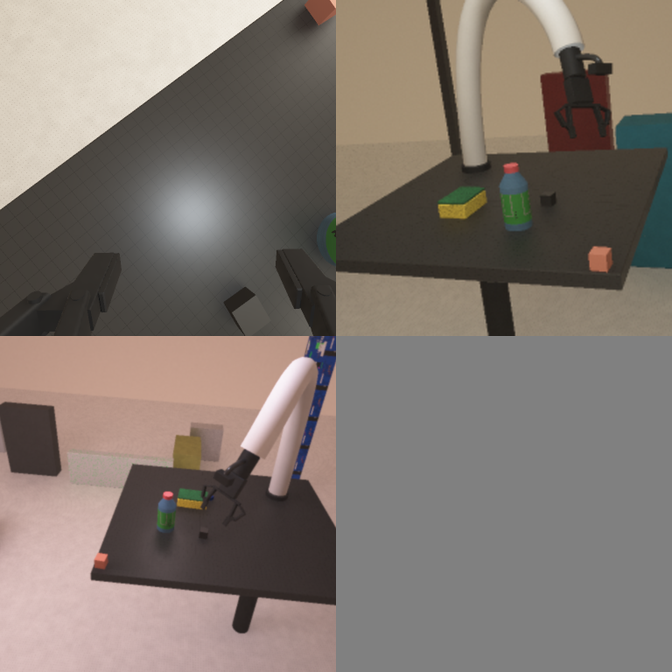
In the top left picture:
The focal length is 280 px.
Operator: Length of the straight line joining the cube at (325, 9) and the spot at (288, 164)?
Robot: Close to 18.0 cm.
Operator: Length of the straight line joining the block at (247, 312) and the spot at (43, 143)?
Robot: Close to 102.2 cm.
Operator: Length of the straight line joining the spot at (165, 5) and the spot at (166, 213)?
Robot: Close to 118.9 cm.
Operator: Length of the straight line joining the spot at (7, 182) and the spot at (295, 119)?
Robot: Close to 104.8 cm.
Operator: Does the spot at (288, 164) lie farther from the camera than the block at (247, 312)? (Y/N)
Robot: Y
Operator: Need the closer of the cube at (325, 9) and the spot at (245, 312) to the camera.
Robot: Closer: the spot at (245, 312)
